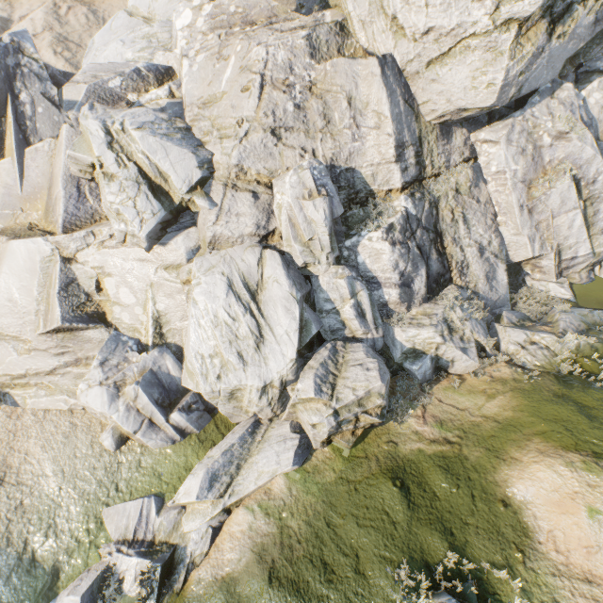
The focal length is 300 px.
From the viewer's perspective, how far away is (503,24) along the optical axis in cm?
1050

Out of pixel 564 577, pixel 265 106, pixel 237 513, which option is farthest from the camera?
pixel 265 106

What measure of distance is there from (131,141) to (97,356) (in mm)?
8748

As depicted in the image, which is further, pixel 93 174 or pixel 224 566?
pixel 93 174

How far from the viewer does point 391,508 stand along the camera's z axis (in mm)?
8945

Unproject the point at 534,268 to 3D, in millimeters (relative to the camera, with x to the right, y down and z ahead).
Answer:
(11469, -1599, 14828)

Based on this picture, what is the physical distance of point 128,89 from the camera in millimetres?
13906

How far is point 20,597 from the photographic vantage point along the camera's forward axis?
30.2 feet

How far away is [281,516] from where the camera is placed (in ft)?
31.1

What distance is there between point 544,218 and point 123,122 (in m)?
18.5

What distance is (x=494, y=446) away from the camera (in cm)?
969

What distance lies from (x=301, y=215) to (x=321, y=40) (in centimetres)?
791

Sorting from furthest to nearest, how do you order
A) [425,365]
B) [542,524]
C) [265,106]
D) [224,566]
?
[265,106], [425,365], [224,566], [542,524]

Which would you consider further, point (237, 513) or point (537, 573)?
point (237, 513)

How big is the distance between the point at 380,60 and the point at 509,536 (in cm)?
1671

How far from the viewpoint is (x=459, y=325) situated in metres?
12.3

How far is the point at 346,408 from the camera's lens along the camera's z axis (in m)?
10.1

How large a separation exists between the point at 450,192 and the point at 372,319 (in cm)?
695

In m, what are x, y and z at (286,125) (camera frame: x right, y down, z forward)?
(-0.62, -7.41, 12.71)

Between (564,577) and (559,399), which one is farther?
(559,399)

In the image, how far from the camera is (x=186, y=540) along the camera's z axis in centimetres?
977

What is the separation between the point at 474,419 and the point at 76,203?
59.1ft

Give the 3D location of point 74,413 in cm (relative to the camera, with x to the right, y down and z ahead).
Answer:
(-951, 469, 1266)
